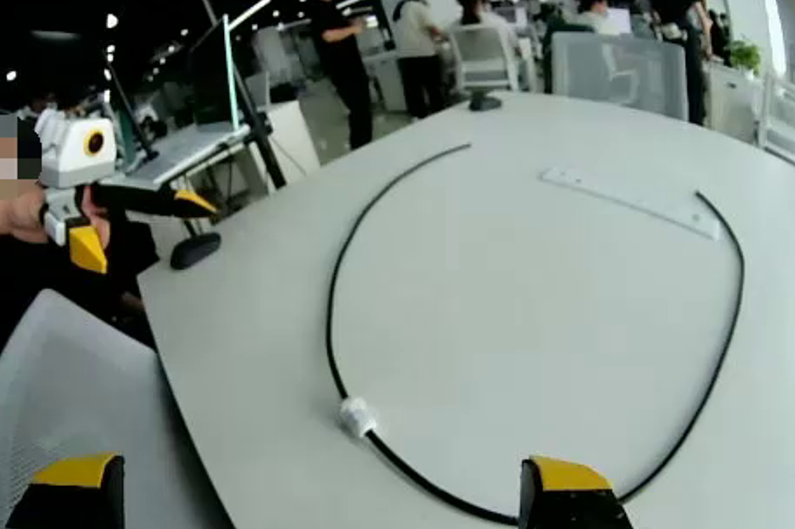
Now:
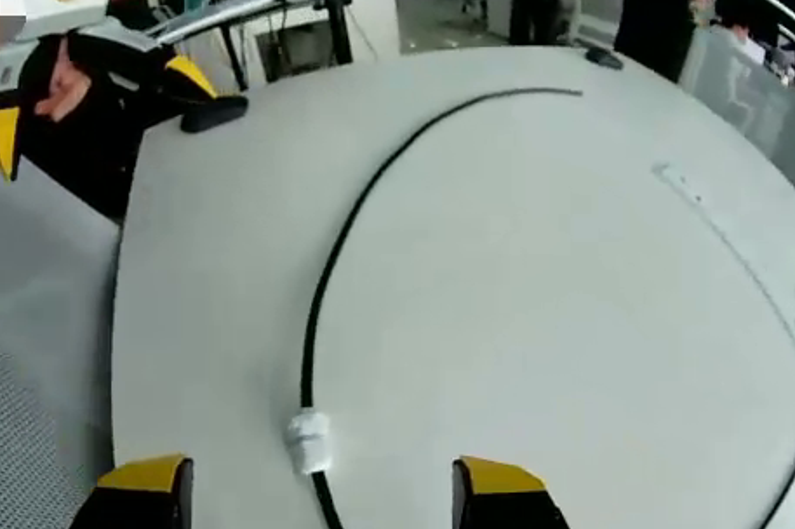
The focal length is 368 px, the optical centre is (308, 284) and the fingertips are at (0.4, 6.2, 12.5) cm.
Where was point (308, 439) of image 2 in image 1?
[355, 414]
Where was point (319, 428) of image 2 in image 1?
[358, 406]
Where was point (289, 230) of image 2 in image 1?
[287, 313]
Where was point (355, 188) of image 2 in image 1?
[325, 274]
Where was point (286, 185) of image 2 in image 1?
[274, 287]
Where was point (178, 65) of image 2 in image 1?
[185, 196]
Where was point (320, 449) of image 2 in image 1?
[364, 417]
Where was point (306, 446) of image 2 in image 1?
[356, 419]
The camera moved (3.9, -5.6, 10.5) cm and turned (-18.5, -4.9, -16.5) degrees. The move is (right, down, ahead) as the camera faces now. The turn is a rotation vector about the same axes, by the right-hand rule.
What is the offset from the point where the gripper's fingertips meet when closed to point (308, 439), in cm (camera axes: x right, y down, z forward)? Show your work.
Match in image 1: (355, 414)
Lens distortion: small
With the camera's turn undone = (355, 414) rotated by (18.5, 4.9, 16.5) degrees = (363, 304)
Shift in y = 304 - 439 = -135 px
Pixels from centre = 304 - 284 = 20 px
Depth = (focal length * move down - pixels from centre * move ahead) / shift = (368 * (-5.6) - 20 * 10.5) / (-135) = (-2060.8 - 210) / (-135) = -2270.8 / (-135) = 16.8 cm
Right of the camera: about 0.0 cm
Down from the camera: about 7.6 cm
From the fingertips = (right, down, depth) - fingertips = (0.0, 7.6, 16.8) - (0.4, 6.2, 12.5) = (-0.4, 1.4, 4.3) cm
Would closing now pinch that exact spot? no
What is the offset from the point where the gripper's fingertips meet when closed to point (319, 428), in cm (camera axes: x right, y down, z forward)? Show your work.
Match in image 1: (358, 406)
Lens distortion: small
With the camera's turn undone = (358, 406) rotated by (18.5, 4.9, 16.5) degrees = (368, 298)
Shift in y = 298 - 428 = -130 px
Pixels from centre = 298 - 284 = 14 px
Depth = (focal length * move down - pixels from centre * move ahead) / shift = (368 * (-5.6) - 14 * 10.5) / (-130) = (-2060.8 - 147) / (-130) = -2207.8 / (-130) = 17.0 cm
Right of the camera: about 0.5 cm
Down from the camera: about 7.1 cm
From the fingertips = (right, down, depth) - fingertips = (0.5, 7.1, 17.0) - (0.4, 6.2, 12.5) = (0.1, 0.9, 4.5) cm
Would closing now pinch that exact spot? no
